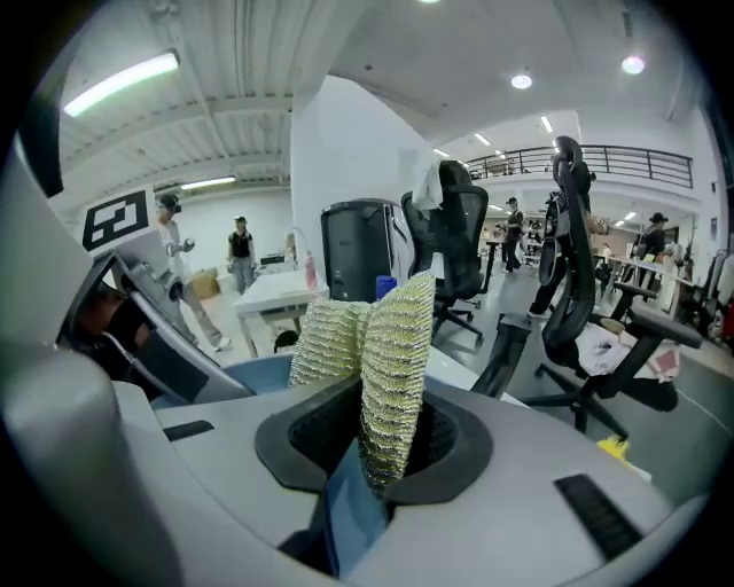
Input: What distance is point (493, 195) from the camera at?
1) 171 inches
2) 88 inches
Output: 1)
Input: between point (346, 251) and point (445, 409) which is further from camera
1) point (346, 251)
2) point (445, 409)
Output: 1)
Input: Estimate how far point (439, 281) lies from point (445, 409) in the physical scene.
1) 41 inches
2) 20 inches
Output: 1)
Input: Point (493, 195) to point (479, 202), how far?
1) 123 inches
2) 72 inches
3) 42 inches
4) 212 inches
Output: 4)
